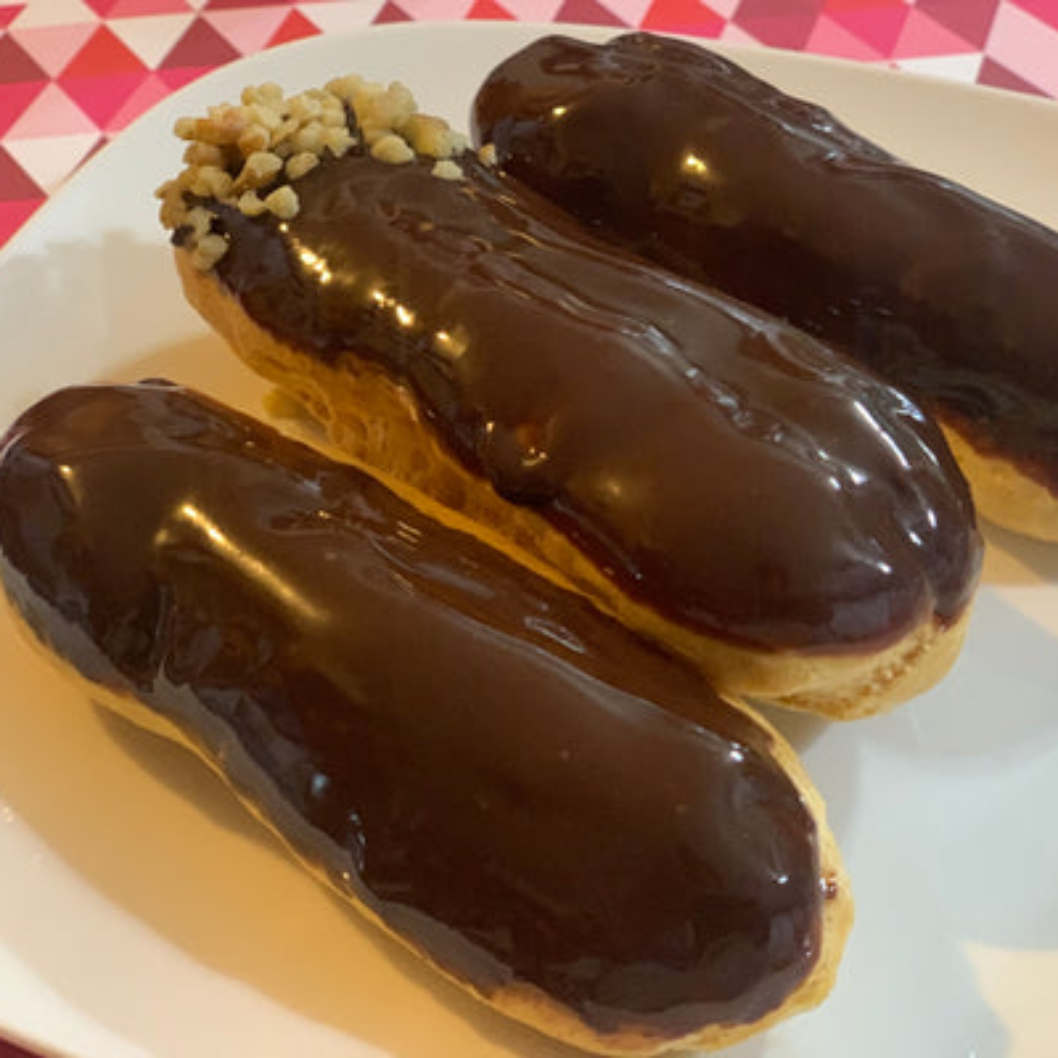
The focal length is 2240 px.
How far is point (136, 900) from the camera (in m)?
0.30
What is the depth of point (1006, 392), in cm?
32.1
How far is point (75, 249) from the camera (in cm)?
35.6
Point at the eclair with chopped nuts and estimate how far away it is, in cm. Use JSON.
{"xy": [583, 398], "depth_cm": 29.6}
